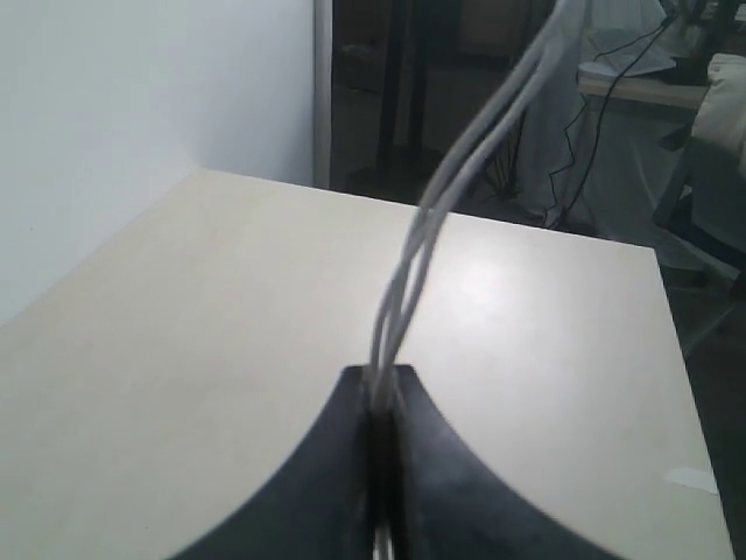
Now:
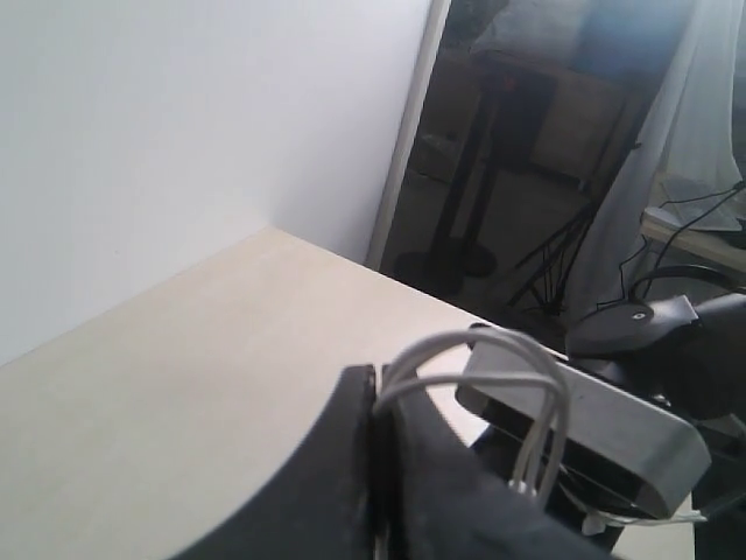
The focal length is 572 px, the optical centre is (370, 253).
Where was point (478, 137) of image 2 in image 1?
[398, 33]
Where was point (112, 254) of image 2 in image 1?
[26, 233]
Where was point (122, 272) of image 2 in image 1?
[45, 249]
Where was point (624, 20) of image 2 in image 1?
out of view
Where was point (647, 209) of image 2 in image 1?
[581, 65]
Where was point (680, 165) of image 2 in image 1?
[604, 15]
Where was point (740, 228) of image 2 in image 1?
[674, 64]
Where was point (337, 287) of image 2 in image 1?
[285, 214]
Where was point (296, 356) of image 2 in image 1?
[258, 292]
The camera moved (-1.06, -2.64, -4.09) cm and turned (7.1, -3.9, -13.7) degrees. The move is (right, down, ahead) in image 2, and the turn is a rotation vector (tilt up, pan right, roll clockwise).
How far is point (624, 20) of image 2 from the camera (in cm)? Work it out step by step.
Same point in image 1: out of view, so can't triangulate
Estimated depth ≈ 247.2 cm
